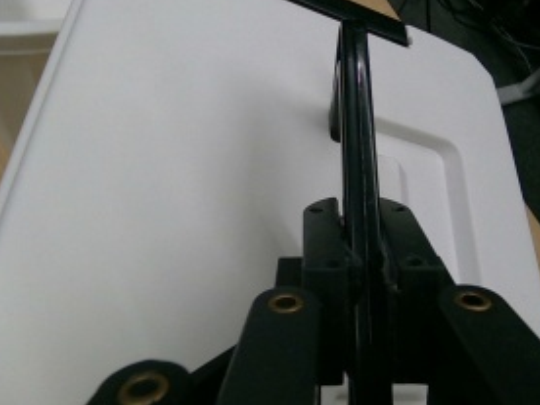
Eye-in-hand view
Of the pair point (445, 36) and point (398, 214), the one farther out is point (445, 36).
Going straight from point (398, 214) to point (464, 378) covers 5 cm.
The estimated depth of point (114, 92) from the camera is 18 cm.
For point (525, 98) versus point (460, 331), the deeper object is point (525, 98).
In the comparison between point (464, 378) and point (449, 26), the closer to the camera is point (464, 378).
